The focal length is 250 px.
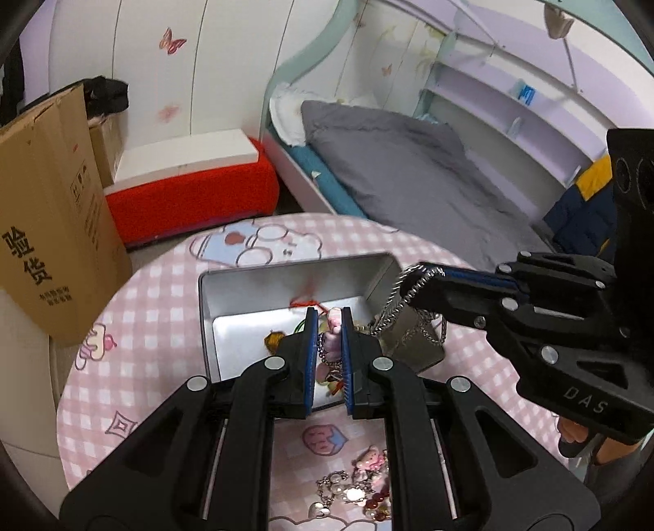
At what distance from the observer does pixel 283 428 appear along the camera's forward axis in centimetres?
14.4

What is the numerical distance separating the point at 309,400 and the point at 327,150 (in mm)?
957

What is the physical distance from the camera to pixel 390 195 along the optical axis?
30.86 inches

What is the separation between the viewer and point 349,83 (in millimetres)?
1204

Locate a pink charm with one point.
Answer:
(334, 322)

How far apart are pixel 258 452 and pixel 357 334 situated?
6.2 cm

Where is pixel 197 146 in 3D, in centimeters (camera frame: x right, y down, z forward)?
(-57.7, -46.3, 93.7)

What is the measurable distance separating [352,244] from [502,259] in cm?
70.7

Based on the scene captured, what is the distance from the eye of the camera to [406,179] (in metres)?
0.878

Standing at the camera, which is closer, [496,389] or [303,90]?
[496,389]

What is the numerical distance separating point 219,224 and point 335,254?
3.164ft

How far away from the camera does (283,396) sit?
0.222 feet

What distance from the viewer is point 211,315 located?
175 millimetres

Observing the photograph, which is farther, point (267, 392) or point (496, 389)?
point (496, 389)

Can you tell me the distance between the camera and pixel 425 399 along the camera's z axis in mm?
65

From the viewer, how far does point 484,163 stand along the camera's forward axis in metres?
1.333

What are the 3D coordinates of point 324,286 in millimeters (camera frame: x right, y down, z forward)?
(-3, 27, 198)

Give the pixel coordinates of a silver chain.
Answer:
(410, 299)

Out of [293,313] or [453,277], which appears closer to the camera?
[453,277]

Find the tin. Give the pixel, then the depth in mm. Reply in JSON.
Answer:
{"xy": [285, 282], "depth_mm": 176}
